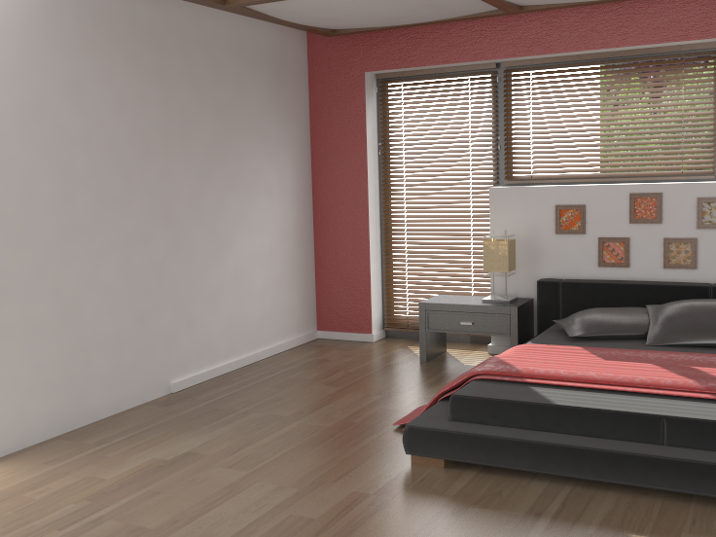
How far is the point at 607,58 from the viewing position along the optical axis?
6034 millimetres

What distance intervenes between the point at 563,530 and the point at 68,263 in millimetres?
2851

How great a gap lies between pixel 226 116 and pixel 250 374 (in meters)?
1.77

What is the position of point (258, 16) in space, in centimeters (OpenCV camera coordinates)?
(-64, -162, 551)

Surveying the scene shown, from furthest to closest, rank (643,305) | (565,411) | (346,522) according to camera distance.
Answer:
1. (643,305)
2. (565,411)
3. (346,522)

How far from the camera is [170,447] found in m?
4.30

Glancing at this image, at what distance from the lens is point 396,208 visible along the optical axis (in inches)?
269

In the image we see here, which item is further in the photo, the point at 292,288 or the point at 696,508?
the point at 292,288

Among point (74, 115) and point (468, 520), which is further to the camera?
point (74, 115)

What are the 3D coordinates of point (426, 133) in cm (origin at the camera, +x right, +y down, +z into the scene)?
(52, -103, 665)

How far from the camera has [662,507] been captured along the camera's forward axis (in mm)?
3445

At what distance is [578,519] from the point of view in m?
3.34

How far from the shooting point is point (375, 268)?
687 cm

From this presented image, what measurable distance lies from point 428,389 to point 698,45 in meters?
2.86

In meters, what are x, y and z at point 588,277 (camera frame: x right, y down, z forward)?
(1.56, 0.06, 5.96)

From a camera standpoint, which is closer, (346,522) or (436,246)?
(346,522)

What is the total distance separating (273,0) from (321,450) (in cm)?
262

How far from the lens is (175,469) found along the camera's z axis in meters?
3.97

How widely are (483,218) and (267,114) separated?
1803 millimetres

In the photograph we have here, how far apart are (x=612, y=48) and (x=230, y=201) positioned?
9.05 feet

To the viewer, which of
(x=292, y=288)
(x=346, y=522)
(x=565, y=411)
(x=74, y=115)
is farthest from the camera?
(x=292, y=288)

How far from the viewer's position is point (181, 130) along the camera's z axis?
5411 mm

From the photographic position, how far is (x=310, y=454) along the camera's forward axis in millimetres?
4148
